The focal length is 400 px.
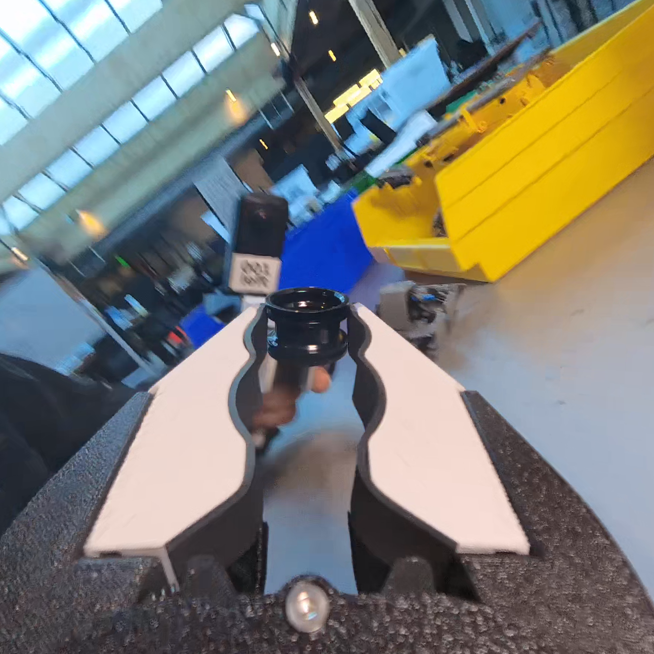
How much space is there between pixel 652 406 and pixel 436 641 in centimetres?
17.4

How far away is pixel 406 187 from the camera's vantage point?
19.77 inches

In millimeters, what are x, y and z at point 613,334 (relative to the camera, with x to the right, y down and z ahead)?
(149, 5, 216)

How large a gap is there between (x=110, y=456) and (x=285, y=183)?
3135mm

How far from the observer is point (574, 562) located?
0.197 feet

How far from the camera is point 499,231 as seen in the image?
33.0cm

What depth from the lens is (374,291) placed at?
51.9cm

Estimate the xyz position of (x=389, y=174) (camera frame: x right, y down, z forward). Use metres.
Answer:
(0.067, -0.165, 0.450)

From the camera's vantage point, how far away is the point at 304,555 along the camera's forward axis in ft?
0.700

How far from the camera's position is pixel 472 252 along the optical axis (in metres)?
0.328

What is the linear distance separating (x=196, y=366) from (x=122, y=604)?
5.6cm

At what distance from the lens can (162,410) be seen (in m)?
0.086

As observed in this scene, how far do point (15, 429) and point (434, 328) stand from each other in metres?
0.373

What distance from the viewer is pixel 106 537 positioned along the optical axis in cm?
6.0

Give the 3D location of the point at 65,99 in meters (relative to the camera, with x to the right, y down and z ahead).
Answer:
(-2.984, -2.580, 4.583)

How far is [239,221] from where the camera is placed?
1.036 feet
